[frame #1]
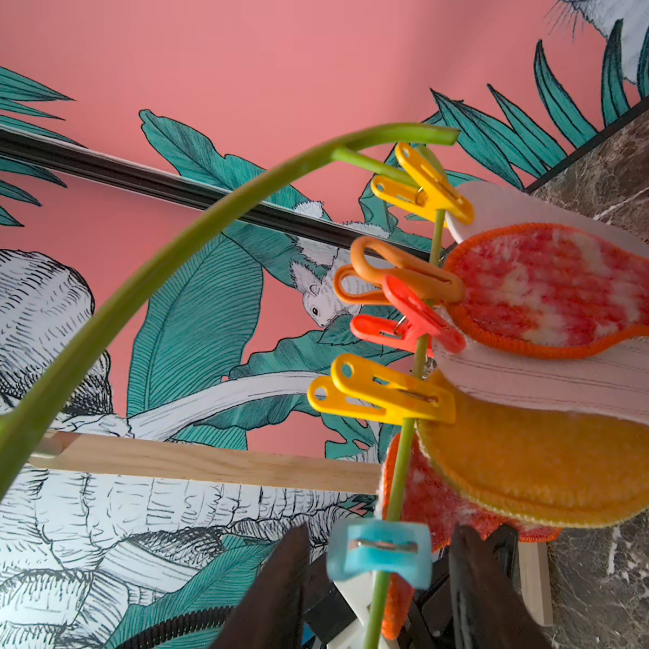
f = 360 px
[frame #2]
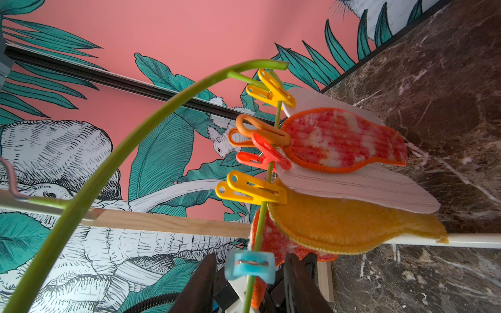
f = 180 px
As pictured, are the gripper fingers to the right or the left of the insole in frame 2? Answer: left
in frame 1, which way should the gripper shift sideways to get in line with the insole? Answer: right
